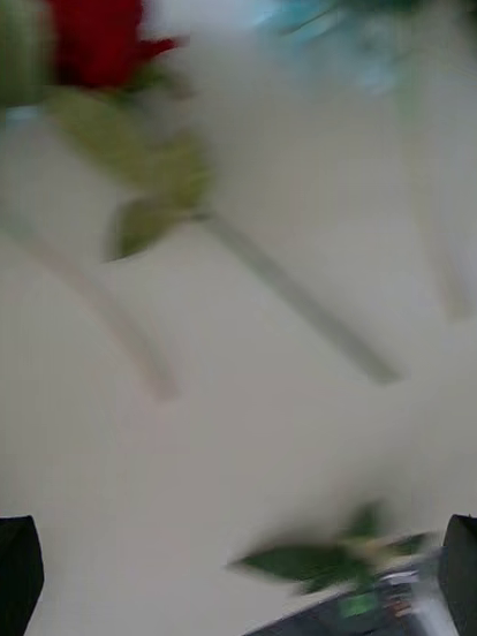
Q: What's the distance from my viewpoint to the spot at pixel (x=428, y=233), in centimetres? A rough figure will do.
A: It's about 35 cm away.
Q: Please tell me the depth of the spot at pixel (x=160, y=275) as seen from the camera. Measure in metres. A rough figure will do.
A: Somewhere near 0.31 m.
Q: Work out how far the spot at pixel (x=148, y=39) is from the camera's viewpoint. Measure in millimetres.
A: The depth is 250 mm.
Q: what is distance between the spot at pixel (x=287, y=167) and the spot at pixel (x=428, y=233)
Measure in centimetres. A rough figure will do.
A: Around 12 cm.
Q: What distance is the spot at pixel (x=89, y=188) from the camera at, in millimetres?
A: Close to 296 mm.
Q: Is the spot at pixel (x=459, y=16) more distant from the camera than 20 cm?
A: Yes
